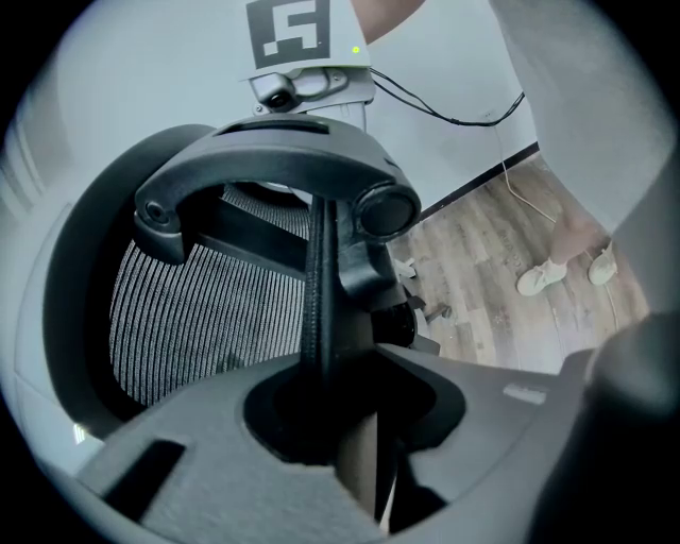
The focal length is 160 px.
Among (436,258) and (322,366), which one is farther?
(436,258)

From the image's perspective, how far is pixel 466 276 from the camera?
805 millimetres

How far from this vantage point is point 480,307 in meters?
0.702

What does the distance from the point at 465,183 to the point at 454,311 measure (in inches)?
32.61

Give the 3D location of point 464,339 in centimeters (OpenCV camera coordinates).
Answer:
(67.9, 37.9, 72.0)

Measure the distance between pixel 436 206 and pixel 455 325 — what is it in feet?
2.683

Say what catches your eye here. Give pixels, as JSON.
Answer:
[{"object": "backrest", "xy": [213, 319]}, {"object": "chair", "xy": [277, 159]}]

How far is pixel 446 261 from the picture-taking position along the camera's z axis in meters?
0.928

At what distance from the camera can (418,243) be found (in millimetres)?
1131

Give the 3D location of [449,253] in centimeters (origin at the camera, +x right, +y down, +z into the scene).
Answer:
(69.9, -11.5, 92.1)

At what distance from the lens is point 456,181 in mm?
819

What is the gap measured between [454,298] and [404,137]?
0.932m

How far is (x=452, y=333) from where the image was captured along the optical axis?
2.583 feet

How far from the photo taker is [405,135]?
63.5 centimetres

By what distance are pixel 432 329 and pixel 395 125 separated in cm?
114.7

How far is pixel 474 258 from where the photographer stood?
790 millimetres

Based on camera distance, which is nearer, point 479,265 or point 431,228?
point 479,265

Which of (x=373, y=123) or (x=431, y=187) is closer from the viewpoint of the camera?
(x=373, y=123)
